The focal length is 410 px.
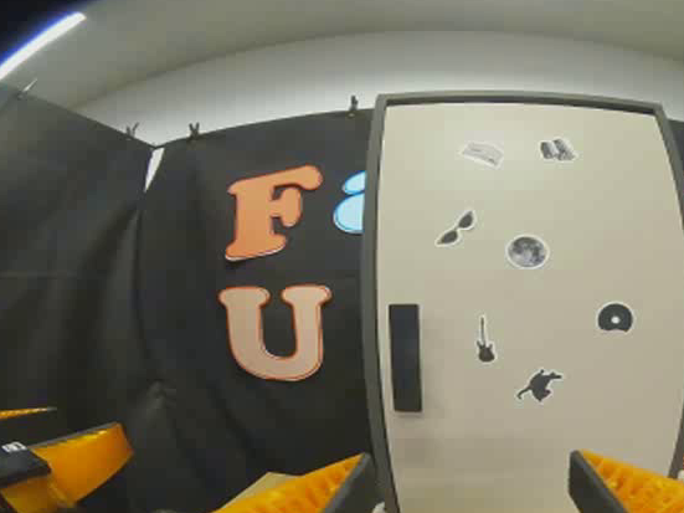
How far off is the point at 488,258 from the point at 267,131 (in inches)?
41.78

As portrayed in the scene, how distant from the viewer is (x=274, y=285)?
3.457 feet

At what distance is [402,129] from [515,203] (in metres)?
0.188

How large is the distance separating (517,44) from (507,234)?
6.472 ft

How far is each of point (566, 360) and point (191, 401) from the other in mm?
1038

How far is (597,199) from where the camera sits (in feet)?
1.250

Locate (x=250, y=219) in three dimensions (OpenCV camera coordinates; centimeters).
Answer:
(-27.0, -12.4, 111.6)

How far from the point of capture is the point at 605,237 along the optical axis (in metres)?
0.367

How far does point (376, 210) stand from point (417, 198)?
0.051 m

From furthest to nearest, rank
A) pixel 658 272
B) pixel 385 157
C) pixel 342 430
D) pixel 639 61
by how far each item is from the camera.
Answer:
pixel 639 61, pixel 342 430, pixel 385 157, pixel 658 272

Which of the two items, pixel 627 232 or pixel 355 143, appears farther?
pixel 355 143

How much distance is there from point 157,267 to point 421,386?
0.985 m

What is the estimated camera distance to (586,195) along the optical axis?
0.387 meters

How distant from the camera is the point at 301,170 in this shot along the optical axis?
3.742 feet

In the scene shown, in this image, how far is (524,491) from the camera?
0.355 m

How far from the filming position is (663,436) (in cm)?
29.9

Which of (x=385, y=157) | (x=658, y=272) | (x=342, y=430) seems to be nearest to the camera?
(x=658, y=272)

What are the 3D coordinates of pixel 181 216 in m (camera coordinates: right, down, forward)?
(-0.519, -0.154, 1.179)

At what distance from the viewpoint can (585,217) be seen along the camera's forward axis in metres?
0.381

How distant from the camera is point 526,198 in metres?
0.411

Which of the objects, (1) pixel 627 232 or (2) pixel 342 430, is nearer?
(1) pixel 627 232

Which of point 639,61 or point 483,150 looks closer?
point 483,150

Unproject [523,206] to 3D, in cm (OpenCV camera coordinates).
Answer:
(20.1, -6.9, 41.0)
